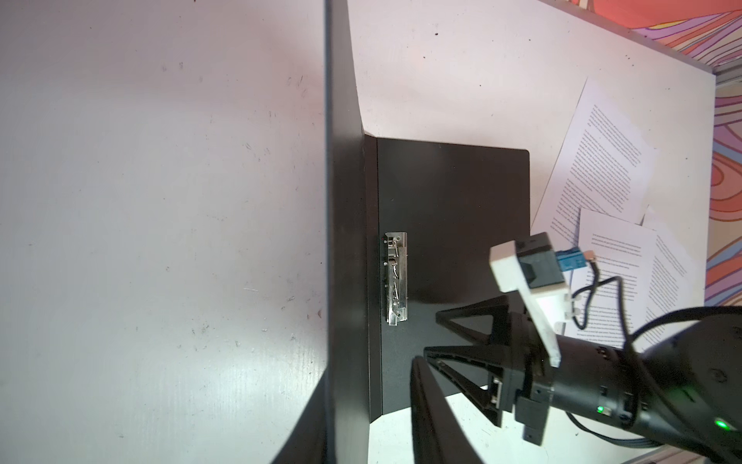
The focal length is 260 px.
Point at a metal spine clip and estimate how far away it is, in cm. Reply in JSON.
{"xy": [395, 239], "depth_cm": 30.4}
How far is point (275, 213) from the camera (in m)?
0.265
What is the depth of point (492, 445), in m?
0.366
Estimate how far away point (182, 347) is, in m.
0.241
